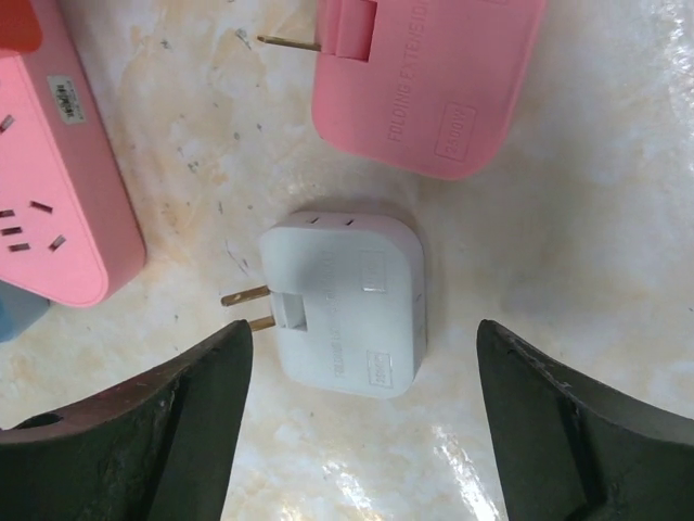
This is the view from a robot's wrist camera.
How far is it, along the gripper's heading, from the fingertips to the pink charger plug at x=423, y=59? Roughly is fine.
Around 3 centimetres to go.

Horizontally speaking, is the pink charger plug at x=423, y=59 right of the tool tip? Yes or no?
Yes.

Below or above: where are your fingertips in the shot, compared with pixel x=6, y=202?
The fingertips appear below pixel x=6, y=202 in the shot.

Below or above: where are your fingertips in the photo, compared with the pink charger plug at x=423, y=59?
In the photo, the fingertips are below the pink charger plug at x=423, y=59.

